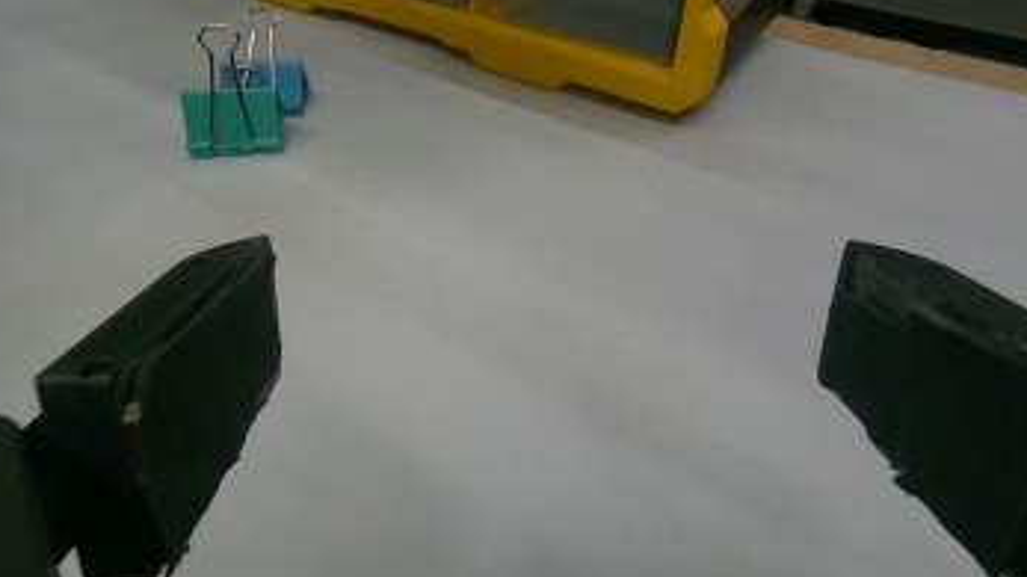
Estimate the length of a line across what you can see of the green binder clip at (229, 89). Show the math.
Real span: about 4.0 cm
Edge pixels: (180, 93), (272, 86)
Apparent span = sqrt((272 - 180)^2 + (93 - 86)^2) = 92 px
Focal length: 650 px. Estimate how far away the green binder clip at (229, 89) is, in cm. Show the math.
Depth = focal length * real span / apparent span = 650 * 4.0 / 92 = 28.3 cm
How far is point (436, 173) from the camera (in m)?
0.28
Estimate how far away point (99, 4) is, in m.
0.44
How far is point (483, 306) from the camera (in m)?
0.22
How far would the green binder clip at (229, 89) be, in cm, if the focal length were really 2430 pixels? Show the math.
Depth = focal length * real span / apparent span = 2430 * 4.0 / 92 = 105.7 cm
